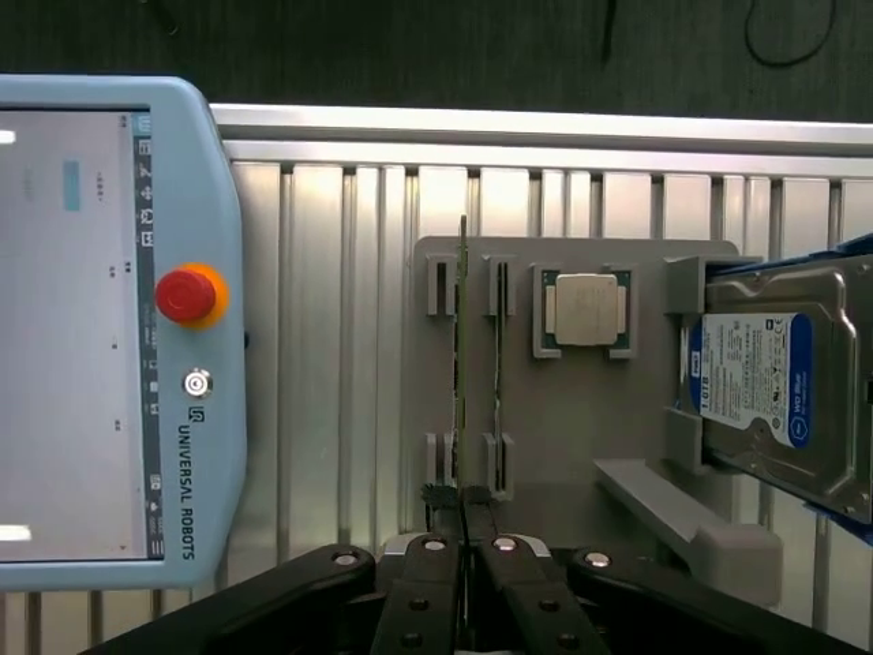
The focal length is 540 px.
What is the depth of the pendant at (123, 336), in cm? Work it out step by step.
Physical size ~ 29.3 cm
Endpoints: (123, 77), (123, 588)
Size in the image = 588 - 77 = 511 px
Depth = focal length * physical size / size in the image = 540 * 29.3 / 511 = 31.0 cm
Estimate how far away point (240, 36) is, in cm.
117.5
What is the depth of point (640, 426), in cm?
34.3
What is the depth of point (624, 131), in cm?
34.6
